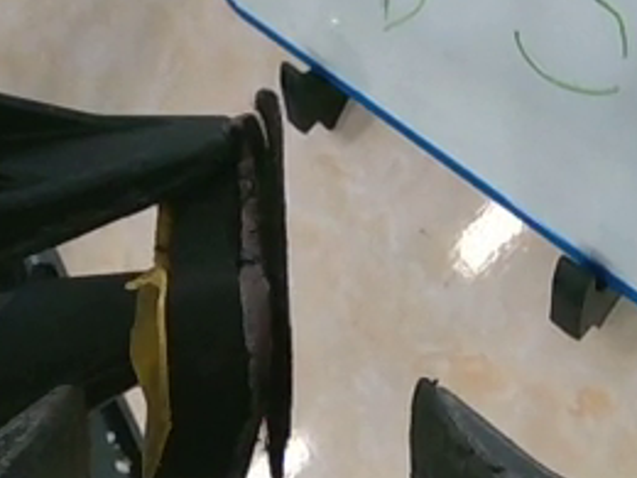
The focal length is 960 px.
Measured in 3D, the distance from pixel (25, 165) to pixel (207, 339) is 5.0 cm.
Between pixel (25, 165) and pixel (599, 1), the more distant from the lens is pixel (599, 1).
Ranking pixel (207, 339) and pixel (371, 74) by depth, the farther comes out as pixel (371, 74).
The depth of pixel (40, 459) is 11.5 cm.
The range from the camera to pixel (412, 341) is 38.7 cm.
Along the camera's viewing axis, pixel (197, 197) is 16.7 cm out.
